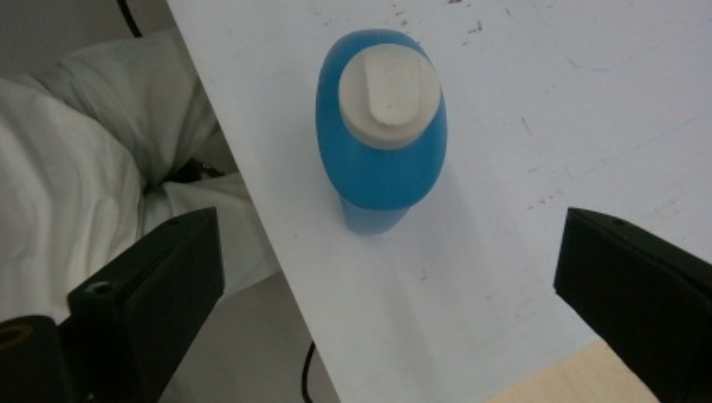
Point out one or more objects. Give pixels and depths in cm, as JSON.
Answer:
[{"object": "bottle", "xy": [382, 133], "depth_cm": 11.2}]

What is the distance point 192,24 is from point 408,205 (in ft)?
0.958

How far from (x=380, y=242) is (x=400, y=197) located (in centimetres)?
15.9

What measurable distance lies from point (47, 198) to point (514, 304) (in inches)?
17.33

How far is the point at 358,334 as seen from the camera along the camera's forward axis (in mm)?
290

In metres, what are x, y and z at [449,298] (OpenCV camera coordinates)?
(0.076, 0.078, 0.294)

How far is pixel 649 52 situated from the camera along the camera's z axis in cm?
32.4

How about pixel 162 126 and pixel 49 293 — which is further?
pixel 162 126

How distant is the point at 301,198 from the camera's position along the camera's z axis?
0.305 m

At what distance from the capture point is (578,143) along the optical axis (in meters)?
0.312

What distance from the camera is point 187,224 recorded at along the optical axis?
0.084 m

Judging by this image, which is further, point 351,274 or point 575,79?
point 575,79

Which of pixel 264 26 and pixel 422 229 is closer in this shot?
pixel 422 229

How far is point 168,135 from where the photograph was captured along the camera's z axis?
470 millimetres

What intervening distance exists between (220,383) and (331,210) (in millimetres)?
793

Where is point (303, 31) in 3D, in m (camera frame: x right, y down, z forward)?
(-0.047, -0.151, 0.324)

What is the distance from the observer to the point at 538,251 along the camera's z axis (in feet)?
0.980

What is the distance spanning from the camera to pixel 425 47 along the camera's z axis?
1.060ft
